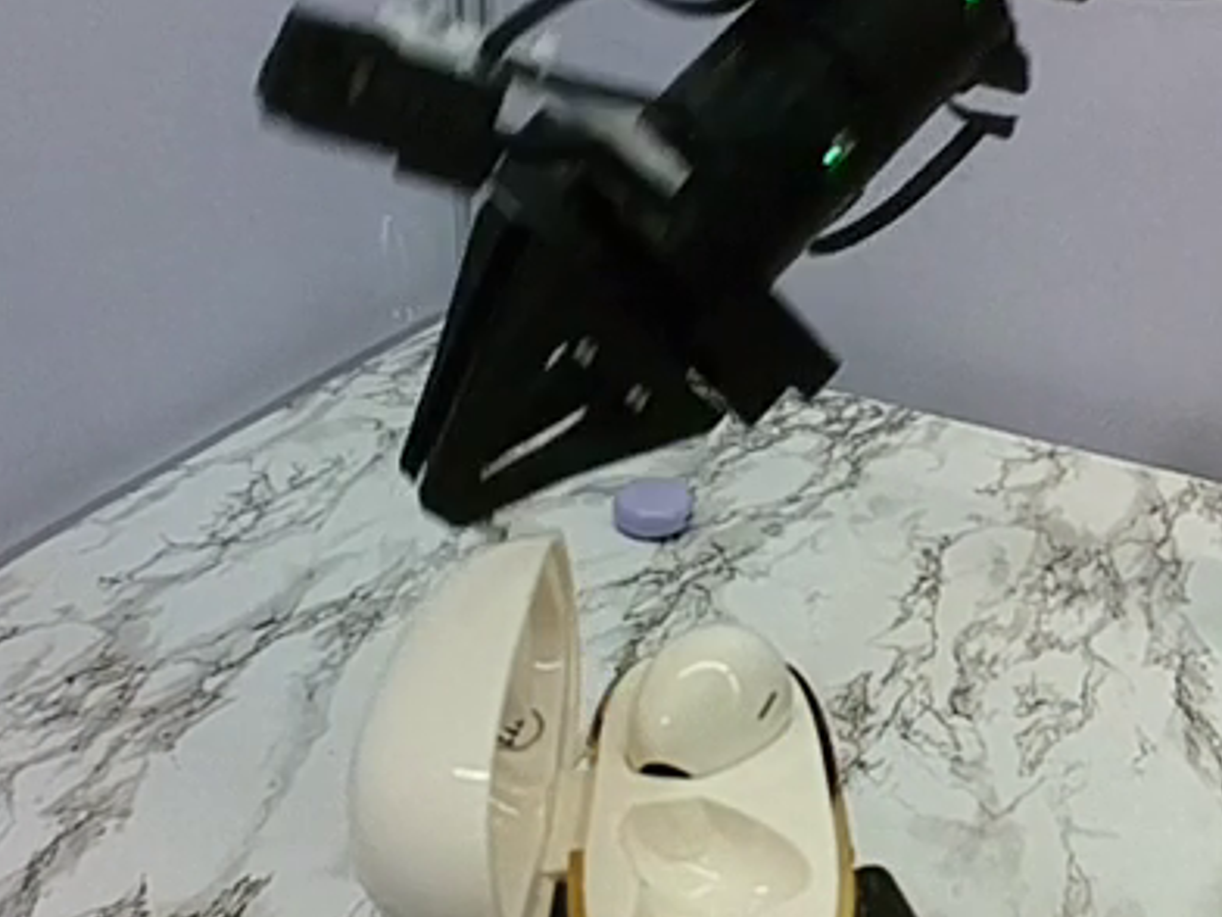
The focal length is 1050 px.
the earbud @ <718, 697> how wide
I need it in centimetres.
1.5cm
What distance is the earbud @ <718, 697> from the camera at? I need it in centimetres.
9.5cm
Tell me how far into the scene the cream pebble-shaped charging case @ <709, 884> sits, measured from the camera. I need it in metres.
0.078m
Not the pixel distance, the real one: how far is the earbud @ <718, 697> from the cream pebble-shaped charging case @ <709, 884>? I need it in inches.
0.8in
